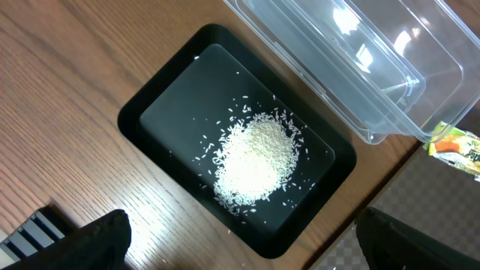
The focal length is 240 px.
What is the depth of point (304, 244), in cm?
35.2
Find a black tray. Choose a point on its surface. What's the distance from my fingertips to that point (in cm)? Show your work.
Where the fingertips would meet: pixel (239, 221), depth ~ 9.5 cm
Black tray: pixel (214, 73), depth ~ 34.8 cm
Ahead = object depth - fingertip depth = 34.8 - 9.5 = 25.3 cm
Right of the fingertips ~ -3.9 cm
Down from the fingertips ~ -12.2 cm
Straight-line distance = sqrt(ahead**2 + right**2 + down**2) = sqrt(25.3**2 + (-3.9)**2 + (-12.2)**2) = 28.4 cm
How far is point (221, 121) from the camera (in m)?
0.345
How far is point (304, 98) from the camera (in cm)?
36.1
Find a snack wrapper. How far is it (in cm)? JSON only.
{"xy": [455, 150], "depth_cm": 35.9}
